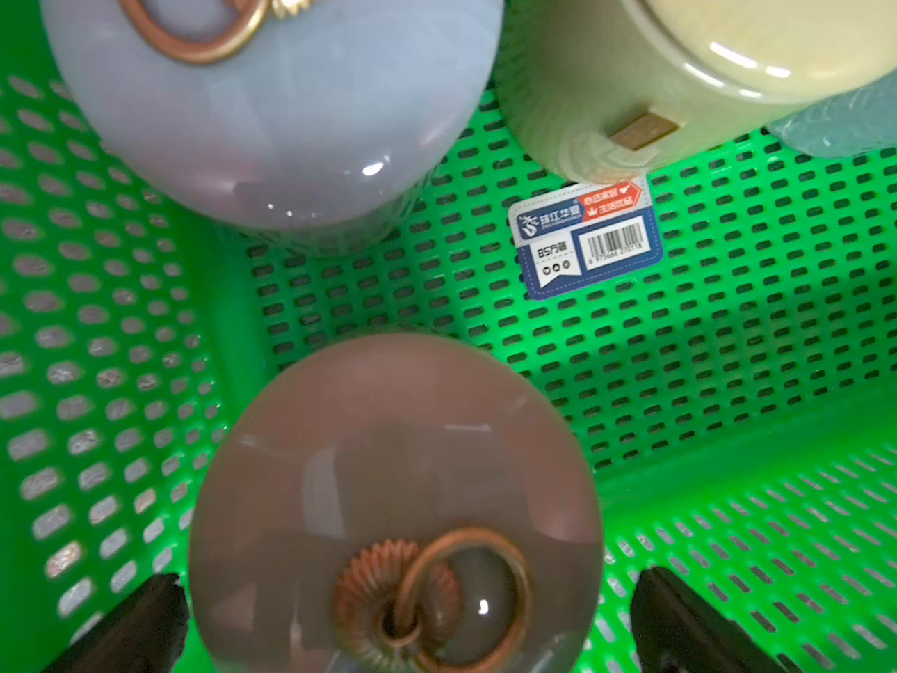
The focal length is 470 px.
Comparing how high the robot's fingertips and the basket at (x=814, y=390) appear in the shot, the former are lower.
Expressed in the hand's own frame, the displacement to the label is 6.5 cm to the right, 3.9 cm up and 10.9 cm forward.
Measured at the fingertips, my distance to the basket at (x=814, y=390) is 19.2 cm.
